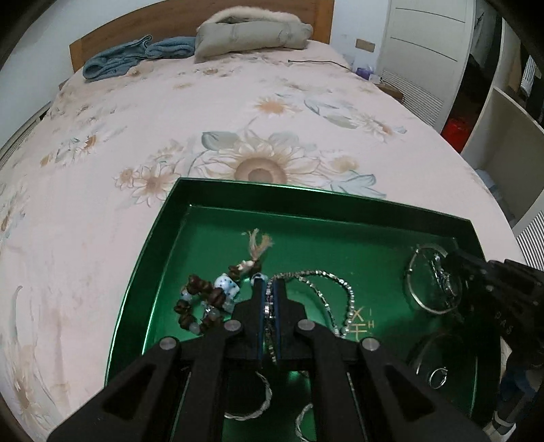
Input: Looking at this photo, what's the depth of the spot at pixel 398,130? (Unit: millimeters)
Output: 338
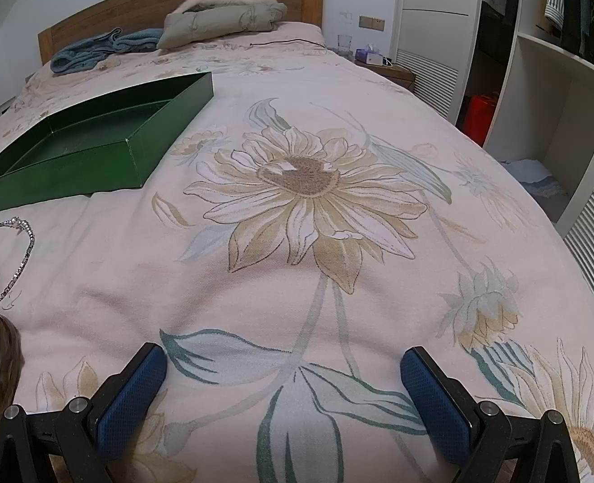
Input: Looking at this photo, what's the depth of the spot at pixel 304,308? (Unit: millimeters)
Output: 99
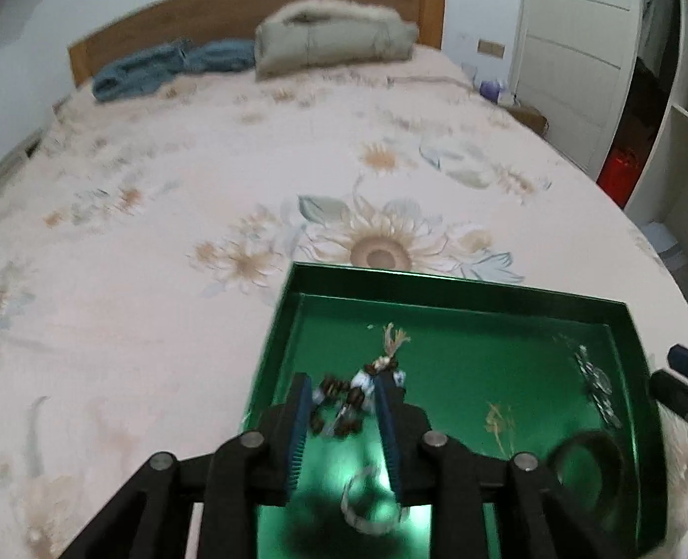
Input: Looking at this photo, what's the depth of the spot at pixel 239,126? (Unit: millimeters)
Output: 517
